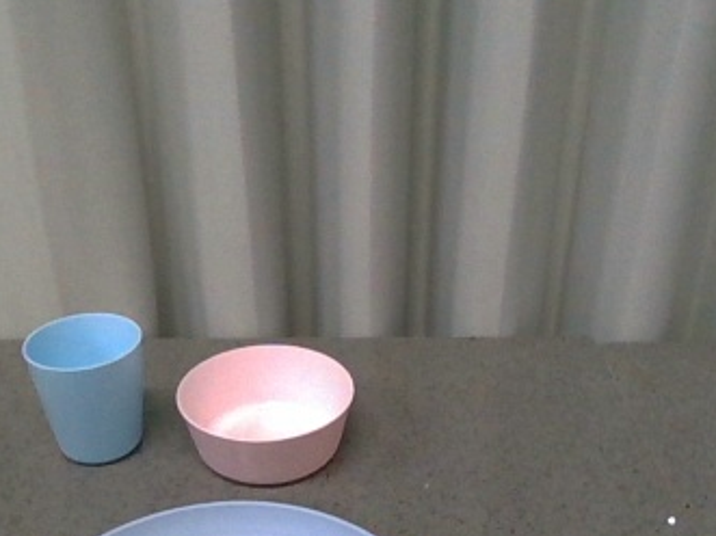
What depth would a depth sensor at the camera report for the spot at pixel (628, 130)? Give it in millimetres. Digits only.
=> 692
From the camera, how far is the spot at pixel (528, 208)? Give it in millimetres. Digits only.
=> 714
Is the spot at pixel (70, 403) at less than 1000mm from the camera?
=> Yes
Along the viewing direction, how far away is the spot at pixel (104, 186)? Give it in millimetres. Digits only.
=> 683
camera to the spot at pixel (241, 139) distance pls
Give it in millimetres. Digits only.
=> 671
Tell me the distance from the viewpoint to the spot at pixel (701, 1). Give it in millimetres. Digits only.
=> 636
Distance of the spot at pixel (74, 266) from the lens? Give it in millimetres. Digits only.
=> 700
